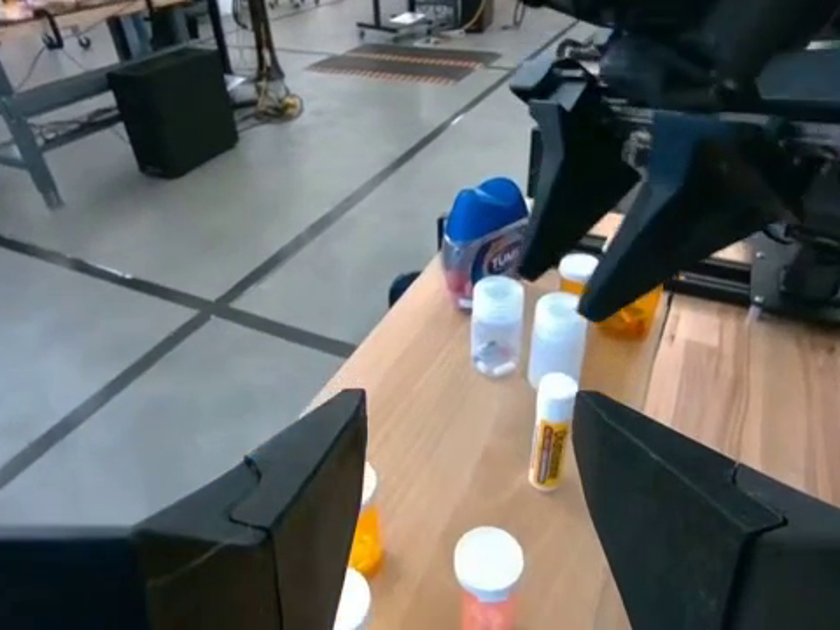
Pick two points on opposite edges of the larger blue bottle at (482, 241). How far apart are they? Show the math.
Physical size ≈ 9.6 cm
Endpoints: (469, 308), (495, 178)
Size in the image = √((495 - 469)² + (308 - 178)²) = 133 px
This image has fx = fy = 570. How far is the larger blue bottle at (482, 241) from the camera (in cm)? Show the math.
Depth = focal length · physical size / size in the image = 570 · 9.6 / 133 = 41.1 cm
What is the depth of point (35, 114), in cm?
276.5
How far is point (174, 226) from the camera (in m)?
2.79
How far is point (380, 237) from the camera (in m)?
2.63
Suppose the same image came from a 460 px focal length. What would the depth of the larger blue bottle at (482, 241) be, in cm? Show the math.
Depth = focal length · physical size / size in the image = 460 · 9.6 / 133 = 33.2 cm
